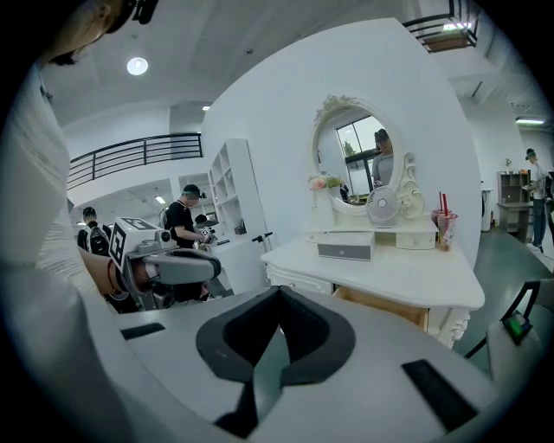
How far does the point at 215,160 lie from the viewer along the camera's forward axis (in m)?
1.585

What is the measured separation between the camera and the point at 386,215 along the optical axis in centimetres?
48.0

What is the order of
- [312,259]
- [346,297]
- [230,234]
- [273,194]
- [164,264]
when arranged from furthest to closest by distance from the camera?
[230,234]
[273,194]
[312,259]
[346,297]
[164,264]

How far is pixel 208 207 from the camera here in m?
3.449

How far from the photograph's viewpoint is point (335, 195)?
80.4cm

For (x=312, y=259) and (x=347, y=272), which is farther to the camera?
(x=312, y=259)

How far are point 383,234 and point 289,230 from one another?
78.4 cm

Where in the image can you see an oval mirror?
(363, 160)

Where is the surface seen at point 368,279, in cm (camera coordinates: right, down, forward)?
(29.6, 18.8, 36.3)

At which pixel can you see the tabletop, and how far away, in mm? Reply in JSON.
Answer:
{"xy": [389, 272], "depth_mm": 349}

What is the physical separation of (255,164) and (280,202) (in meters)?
0.550

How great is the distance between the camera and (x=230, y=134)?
1648 mm

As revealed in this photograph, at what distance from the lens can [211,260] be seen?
15.8cm

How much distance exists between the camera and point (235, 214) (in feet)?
6.284

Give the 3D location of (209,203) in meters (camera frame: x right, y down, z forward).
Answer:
(-1.983, -0.539, 3.472)

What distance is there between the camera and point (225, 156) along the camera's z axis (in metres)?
1.368

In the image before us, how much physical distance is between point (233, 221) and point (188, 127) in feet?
12.776

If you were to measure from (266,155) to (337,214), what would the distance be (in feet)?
2.897

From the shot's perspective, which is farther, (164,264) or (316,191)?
(316,191)
